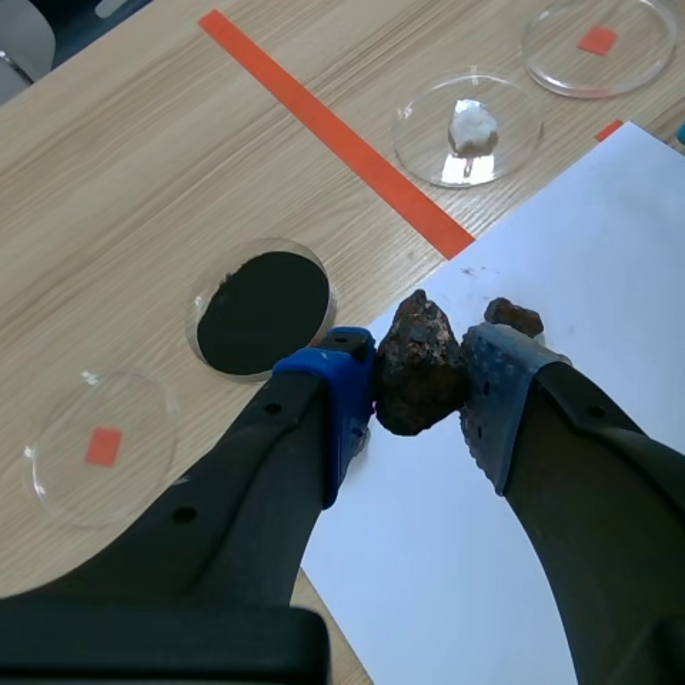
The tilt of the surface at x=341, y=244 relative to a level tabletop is 0 degrees.
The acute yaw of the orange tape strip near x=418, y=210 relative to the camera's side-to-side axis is 55 degrees.
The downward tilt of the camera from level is 61 degrees.
